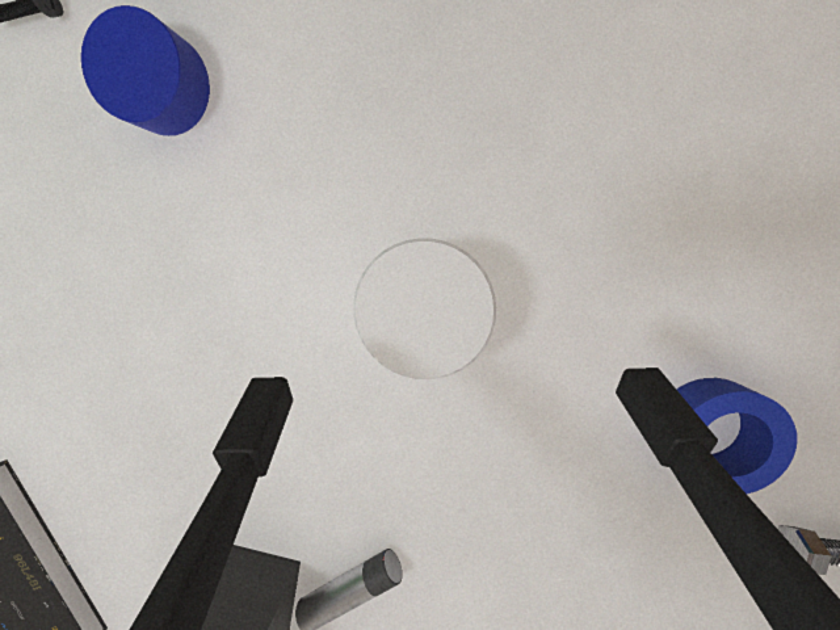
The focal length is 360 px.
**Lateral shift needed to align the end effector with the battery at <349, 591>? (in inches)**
left: 1.9

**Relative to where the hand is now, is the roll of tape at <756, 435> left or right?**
right

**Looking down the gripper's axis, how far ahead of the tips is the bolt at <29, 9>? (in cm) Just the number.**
14.9

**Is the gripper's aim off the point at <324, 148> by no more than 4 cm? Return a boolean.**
False

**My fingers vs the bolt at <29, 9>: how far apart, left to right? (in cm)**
left: 19.4

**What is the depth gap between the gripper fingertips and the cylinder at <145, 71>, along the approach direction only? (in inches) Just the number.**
4.6

